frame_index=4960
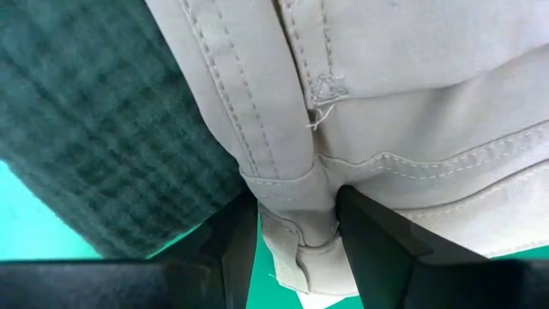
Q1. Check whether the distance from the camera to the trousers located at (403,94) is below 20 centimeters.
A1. yes

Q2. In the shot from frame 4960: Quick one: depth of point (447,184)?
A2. 10.2 centimeters

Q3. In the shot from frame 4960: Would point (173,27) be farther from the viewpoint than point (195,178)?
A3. no

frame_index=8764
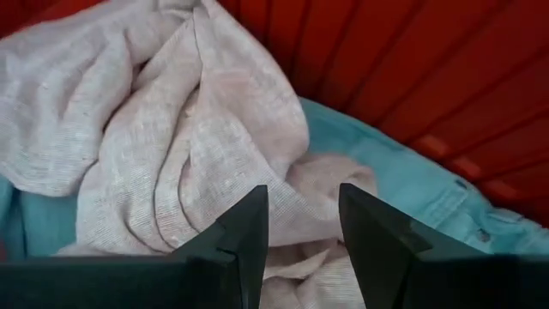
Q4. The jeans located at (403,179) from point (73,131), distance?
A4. 24.8 centimeters

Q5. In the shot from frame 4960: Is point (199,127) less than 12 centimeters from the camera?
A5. yes

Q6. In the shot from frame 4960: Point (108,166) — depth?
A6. 8.5 centimeters

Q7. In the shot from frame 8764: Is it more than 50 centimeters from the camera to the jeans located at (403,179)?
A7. no

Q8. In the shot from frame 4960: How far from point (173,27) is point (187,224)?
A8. 6.7 centimeters

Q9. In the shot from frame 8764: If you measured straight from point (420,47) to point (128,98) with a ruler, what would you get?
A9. 20.6 centimeters

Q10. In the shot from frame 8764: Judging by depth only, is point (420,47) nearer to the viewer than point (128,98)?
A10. yes

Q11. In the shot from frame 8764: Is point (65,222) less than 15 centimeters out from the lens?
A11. no

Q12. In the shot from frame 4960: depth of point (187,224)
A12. 10.3 centimeters

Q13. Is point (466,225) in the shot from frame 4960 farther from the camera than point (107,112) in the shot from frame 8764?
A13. no

